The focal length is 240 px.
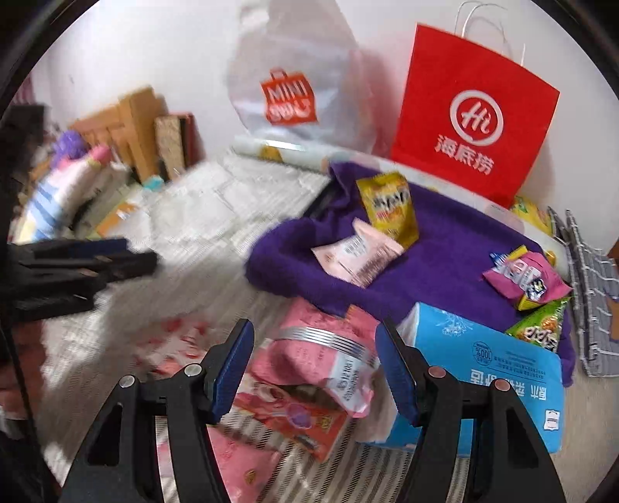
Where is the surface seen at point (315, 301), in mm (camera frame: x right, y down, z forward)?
(0, 28, 177)

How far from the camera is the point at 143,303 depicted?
6.80 inches

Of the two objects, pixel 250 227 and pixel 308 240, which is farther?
pixel 250 227

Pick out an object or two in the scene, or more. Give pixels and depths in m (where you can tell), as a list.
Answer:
- silver band (316, 336)
- blue tissue pack (488, 360): 0.104 m
- yellow packet (389, 207): 0.215 m
- magenta packet (526, 277)
- green packet (540, 327)
- pale pink packet (356, 254): 0.203 m

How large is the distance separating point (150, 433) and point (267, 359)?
89mm

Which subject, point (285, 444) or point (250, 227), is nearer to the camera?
point (285, 444)

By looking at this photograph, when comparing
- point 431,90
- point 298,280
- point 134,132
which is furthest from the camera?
point 134,132

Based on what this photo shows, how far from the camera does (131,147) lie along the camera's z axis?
0.572 meters

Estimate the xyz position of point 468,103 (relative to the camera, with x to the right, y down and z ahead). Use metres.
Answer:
(0.216, -0.225, 0.226)

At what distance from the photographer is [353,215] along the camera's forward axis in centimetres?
27.0

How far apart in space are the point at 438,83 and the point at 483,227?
21.4 centimetres

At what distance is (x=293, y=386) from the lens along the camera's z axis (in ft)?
0.453

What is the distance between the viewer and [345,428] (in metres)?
0.129

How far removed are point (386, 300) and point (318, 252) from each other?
74 mm

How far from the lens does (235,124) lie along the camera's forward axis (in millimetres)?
524

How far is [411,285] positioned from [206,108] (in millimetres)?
677

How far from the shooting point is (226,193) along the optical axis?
0.297 metres

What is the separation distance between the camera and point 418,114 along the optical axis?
277 millimetres
